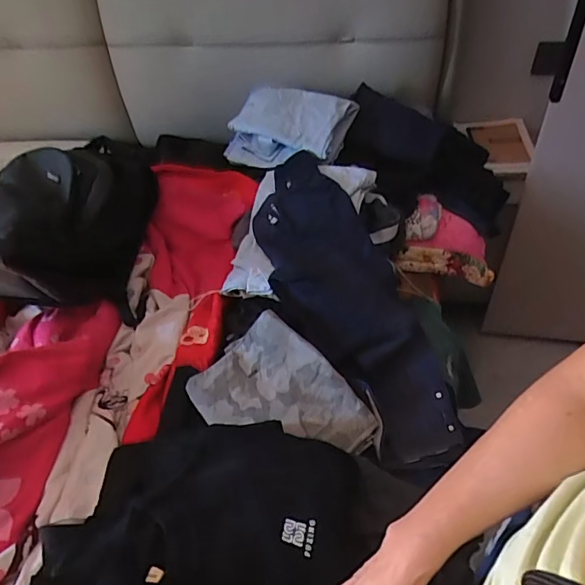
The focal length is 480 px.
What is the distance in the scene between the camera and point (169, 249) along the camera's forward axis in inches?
44.42

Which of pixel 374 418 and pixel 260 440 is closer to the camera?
pixel 260 440

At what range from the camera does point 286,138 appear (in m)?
1.087

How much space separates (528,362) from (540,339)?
0.084 metres

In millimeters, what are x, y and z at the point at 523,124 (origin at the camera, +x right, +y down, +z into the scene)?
(700, -510, 1466)

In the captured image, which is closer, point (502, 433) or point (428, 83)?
point (502, 433)

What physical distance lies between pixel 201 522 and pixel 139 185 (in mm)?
744

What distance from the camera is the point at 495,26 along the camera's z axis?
49.31 inches

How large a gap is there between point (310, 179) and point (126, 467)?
0.643 metres

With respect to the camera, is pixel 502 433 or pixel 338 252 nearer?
pixel 502 433

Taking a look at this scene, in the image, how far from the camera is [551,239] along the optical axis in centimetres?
130.8

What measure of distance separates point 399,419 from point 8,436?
59.0 cm

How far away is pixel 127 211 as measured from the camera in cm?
105.1

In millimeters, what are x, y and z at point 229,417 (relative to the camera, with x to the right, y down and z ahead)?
(-99, 197, 759)

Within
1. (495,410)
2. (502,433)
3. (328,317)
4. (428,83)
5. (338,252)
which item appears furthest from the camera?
(495,410)

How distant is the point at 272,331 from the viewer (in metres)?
0.814

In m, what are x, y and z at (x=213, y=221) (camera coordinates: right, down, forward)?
(-0.176, -0.158, 1.082)

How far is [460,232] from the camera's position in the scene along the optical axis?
3.625ft

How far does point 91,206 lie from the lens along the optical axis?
102.0 cm

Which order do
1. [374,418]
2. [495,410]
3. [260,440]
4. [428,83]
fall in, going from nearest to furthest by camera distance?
[260,440] → [374,418] → [428,83] → [495,410]

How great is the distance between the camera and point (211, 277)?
1195 mm

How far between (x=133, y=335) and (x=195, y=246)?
0.931 ft

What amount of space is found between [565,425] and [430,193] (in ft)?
2.712
